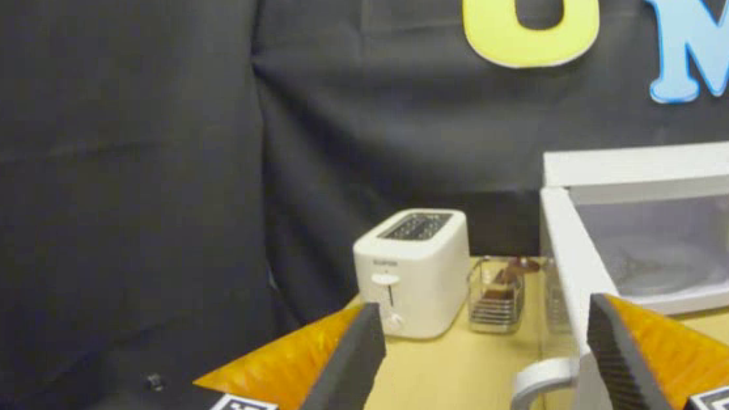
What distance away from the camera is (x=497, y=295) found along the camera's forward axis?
0.60m

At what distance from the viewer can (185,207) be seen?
31.59 inches

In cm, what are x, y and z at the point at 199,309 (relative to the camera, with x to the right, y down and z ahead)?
(-35.7, 26.2, 81.9)

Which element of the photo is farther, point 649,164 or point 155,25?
point 155,25

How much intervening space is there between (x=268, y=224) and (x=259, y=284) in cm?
19.0

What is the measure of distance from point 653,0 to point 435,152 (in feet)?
2.08

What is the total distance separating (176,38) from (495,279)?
783 mm

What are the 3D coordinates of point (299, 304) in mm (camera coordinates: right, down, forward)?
(-196, 324, 1164)

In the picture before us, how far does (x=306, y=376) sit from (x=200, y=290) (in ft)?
2.64

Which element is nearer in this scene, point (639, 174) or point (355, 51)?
point (639, 174)

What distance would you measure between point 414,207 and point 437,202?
0.06 m

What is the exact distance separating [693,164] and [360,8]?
2.598 feet

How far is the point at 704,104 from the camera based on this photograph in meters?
0.66

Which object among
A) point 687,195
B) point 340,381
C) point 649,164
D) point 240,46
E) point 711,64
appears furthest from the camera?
point 240,46

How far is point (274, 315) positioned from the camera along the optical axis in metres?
1.03

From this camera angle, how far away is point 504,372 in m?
0.52

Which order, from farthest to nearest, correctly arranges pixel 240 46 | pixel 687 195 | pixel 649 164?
pixel 240 46 > pixel 649 164 > pixel 687 195

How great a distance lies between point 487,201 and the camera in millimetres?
880

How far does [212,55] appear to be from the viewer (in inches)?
32.82

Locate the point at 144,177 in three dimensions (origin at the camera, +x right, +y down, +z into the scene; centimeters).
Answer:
(-42.0, -3.2, 71.5)

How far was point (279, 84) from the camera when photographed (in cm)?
95.6

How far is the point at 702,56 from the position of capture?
0.63m
